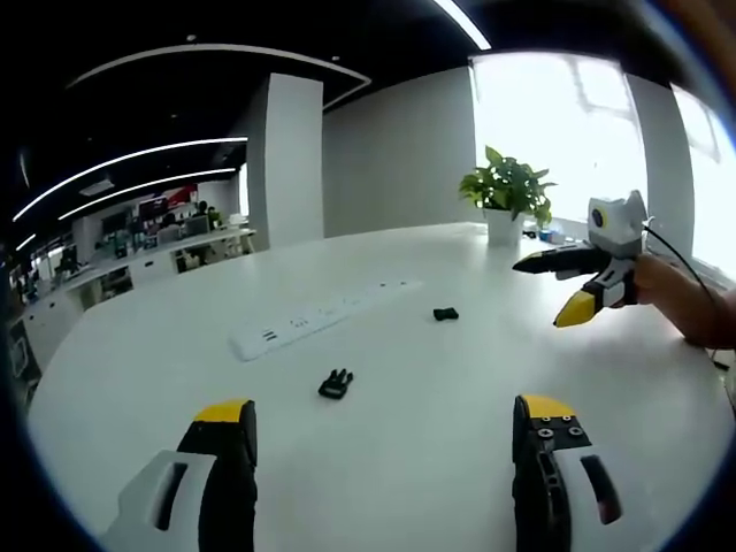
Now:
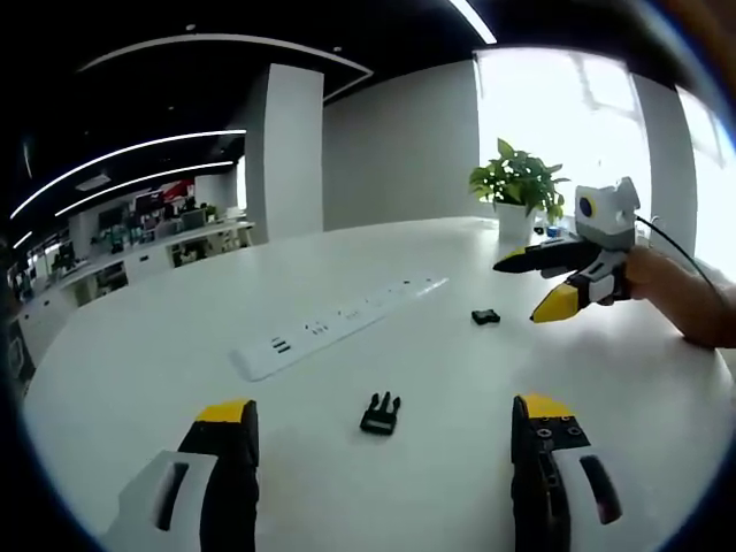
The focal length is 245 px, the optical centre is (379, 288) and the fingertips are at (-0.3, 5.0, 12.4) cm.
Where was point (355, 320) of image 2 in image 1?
[332, 316]
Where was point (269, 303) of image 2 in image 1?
[264, 302]
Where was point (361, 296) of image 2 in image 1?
[343, 295]
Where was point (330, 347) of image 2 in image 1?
[308, 336]
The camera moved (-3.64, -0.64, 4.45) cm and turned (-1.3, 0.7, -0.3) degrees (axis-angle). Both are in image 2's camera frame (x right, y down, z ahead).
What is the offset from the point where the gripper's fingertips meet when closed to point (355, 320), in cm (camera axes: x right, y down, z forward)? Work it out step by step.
Match in image 1: (332, 316)
Lens distortion: small
With the camera's turn undone = (332, 316) rotated by (1.3, -0.7, 0.3) degrees = (329, 310)
Disparity in x = 329 - 355 = -26 px
Pixels from centre = 329 - 379 = -50 px
Depth = (focal length * move right - pixels from centre * move ahead) / disparity = (245 * (-3.64) - (-50) * 4.45) / (-26) = (-891.8 - (-222.5)) / (-26) = -669.3 / (-26) = 25.7 cm
Right of the camera = (x - centre x) * depth / focal length = (355 - 379) * 25.7 / 245 = -2.5 cm
Down from the camera = (y - centre y) * depth / focal length = (320 - 288) * 25.7 / 245 = 3.4 cm
Offset = (right, down, depth) - fingertips = (-2.5, 3.4, 25.7) - (-0.3, 5.0, 12.4) = (-2.2, -1.6, 13.3) cm
Between the fingers? no
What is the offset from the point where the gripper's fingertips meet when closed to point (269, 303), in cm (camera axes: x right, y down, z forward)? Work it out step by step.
Match in image 1: (264, 302)
Lens distortion: small
With the camera's turn undone = (264, 302) rotated by (1.3, -0.7, 0.3) degrees = (260, 296)
Disparity in x = 260 - 269 = -9 px, too small to triangulate
Estimated depth ≈ 29.4 cm
Right of the camera ≈ -14.2 cm
Down from the camera ≈ 1.9 cm
Offset = (right, down, depth) - fingertips = (-14.2, 1.9, 29.4) - (-0.3, 5.0, 12.4) = (-13.9, -3.1, 17.0) cm
Between the fingers? no
